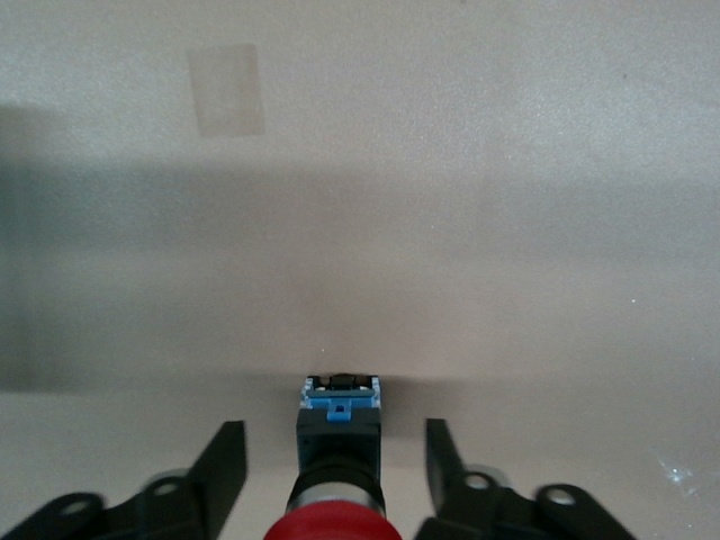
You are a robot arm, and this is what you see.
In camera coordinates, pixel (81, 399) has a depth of 18 centimeters.
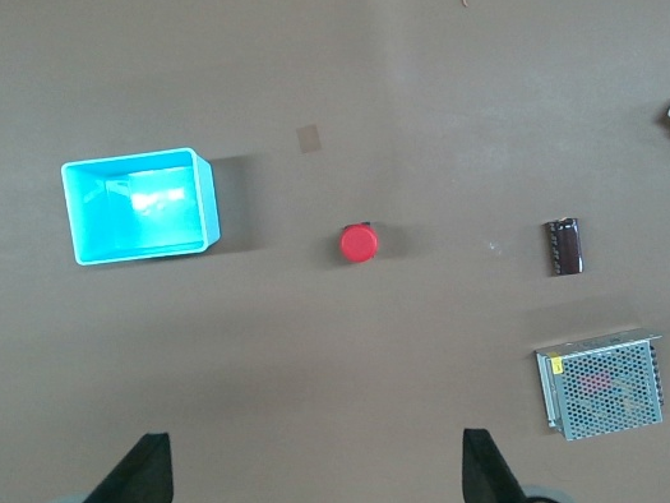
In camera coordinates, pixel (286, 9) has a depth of 56 centimeters.
